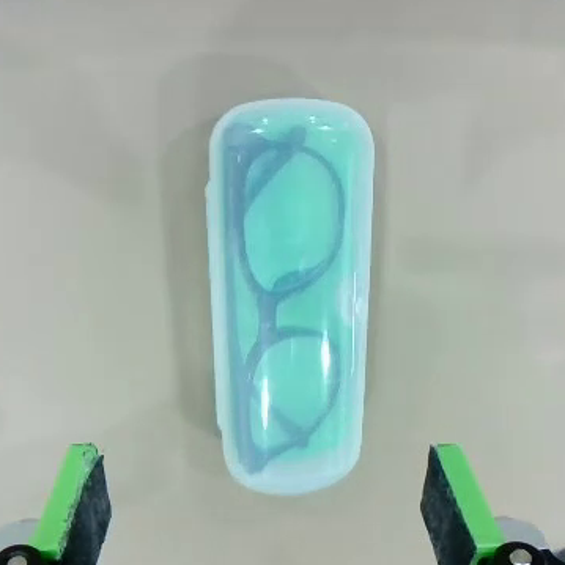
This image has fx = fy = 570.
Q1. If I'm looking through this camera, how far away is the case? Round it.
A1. 23 cm

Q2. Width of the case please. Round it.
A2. 7 cm

